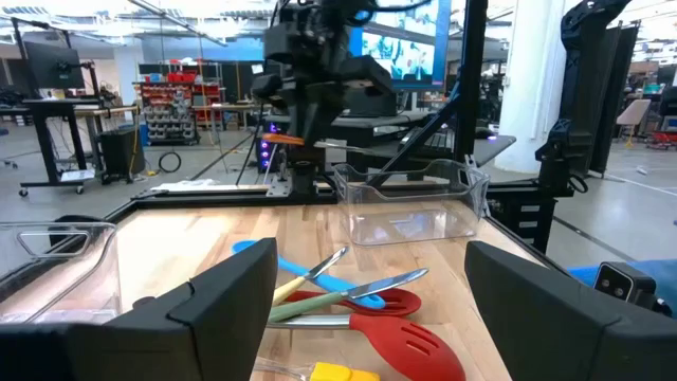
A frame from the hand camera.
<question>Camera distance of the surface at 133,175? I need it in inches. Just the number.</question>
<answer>135.9</answer>
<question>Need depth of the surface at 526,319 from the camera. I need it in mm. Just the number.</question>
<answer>78</answer>
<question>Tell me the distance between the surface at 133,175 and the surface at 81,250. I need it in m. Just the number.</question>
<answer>3.396</answer>
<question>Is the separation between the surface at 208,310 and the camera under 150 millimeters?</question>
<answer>yep</answer>
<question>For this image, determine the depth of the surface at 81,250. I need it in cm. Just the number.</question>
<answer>52.7</answer>
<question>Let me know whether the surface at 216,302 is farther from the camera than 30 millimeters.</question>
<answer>yep</answer>
